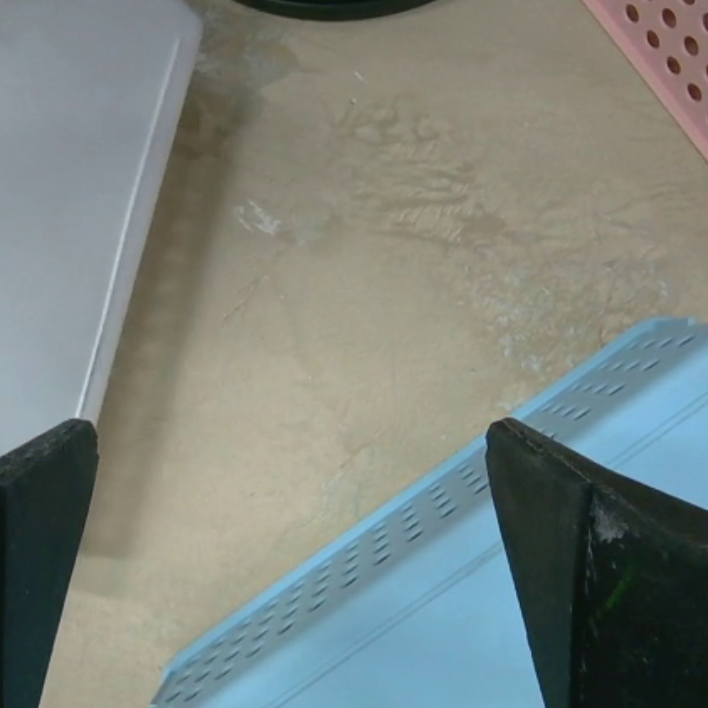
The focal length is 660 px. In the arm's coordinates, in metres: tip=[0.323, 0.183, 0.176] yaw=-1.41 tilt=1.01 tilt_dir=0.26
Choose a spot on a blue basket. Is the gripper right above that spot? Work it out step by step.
Blue basket: at (387, 648)
Where the gripper would land: (344, 433)
Gap right in the image ≈ 0.020 m
Gap up in the image ≈ -0.071 m
Image right, in the arm's axes = (cos(yaw), sin(yaw)) = (cos(-1.41), sin(-1.41)) = (0.160, -0.987)
Image up, in the arm's axes = (-sin(yaw), cos(yaw)) = (0.987, 0.160)
Move = gap right × image right + gap up × image up = 0.020 × (0.160, -0.987) + (-0.071) × (0.987, 0.160) = (-0.067, -0.031) m
Goal = tip + move = (0.323, 0.183) + (-0.067, -0.031) = (0.256, 0.152) m
Length of the move = √((-0.067)² + (-0.031)²) = 0.074 m
Lined up (within 0.02 m)? 0.074 ≥ 0.02, so no
